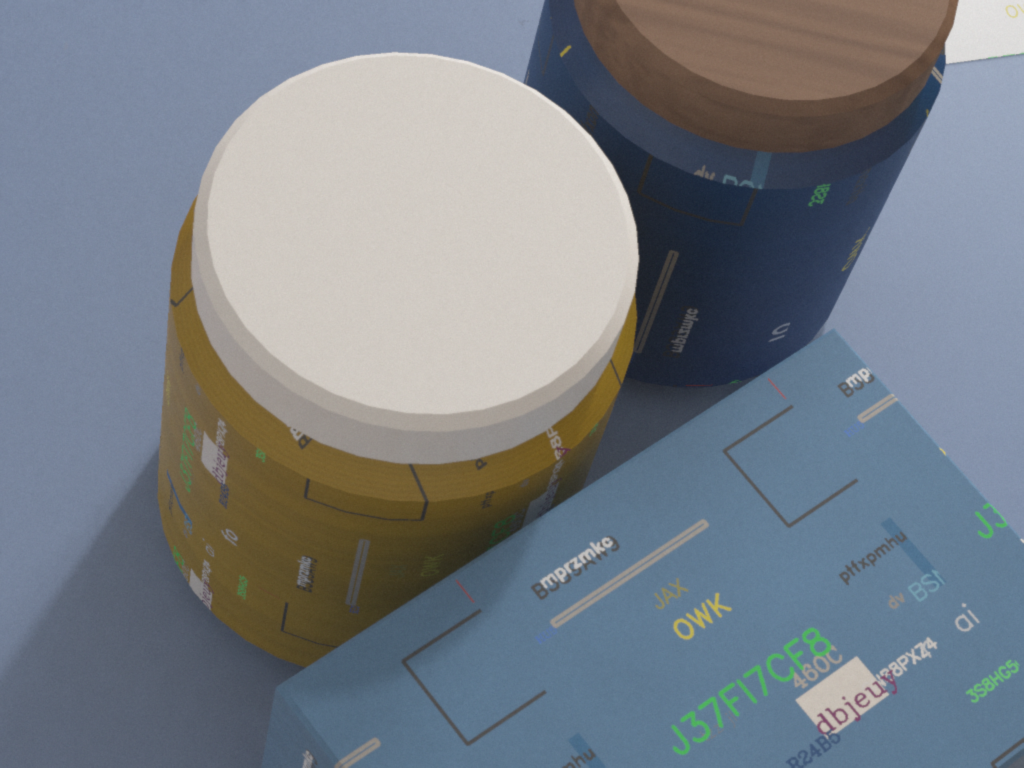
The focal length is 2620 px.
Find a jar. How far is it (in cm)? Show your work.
Location: (385, 341)
Edges: (166, 347), (623, 377)
Apparent size = √((623 − 166)² + (377 − 347)²) = 458 px
True size ≈ 7.6 cm
Depth = focal length × true size / apparent size = 2620 × 7.6 / 458 = 43.5 cm
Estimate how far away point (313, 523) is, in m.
0.431
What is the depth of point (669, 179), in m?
0.463
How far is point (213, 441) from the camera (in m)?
0.431
